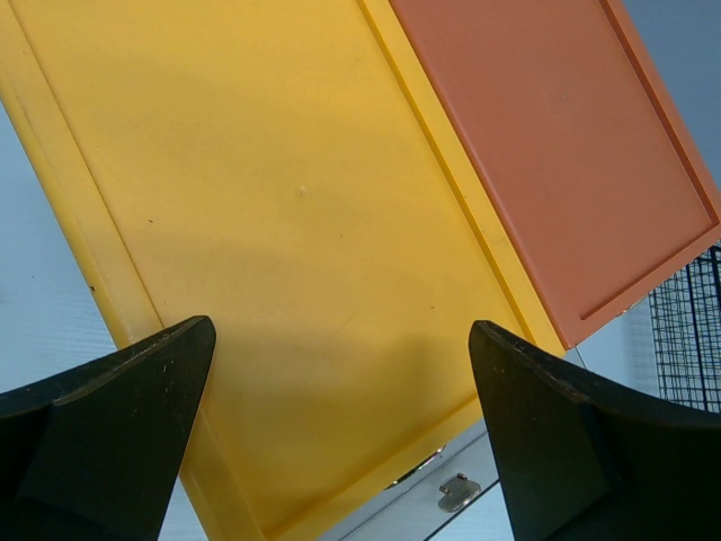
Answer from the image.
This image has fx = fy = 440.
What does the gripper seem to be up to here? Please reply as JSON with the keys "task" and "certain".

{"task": "possibly approaching or handling a flat yellow tray-like panel", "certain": false}

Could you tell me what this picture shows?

A gripper's two dark fingers reach over a flat yellow panel with raised edges, next to a similar reddish-orange one, with a pale surface and some black wire mesh around them.

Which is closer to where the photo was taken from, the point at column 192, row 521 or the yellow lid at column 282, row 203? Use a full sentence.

When the point at column 192, row 521 and the yellow lid at column 282, row 203 are compared by distance to the camera, the closer is the yellow lid at column 282, row 203.

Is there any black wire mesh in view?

Yes, at the right edge.

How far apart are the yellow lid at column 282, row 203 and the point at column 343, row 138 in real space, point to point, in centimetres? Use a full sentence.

The real-world distance between the yellow lid at column 282, row 203 and the point at column 343, row 138 is approximately 3.9 centimeters.

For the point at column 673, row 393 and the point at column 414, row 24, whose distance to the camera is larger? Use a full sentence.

Between the point at column 673, row 393 and the point at column 414, row 24, the one lying at greater depth is the point at column 673, row 393.

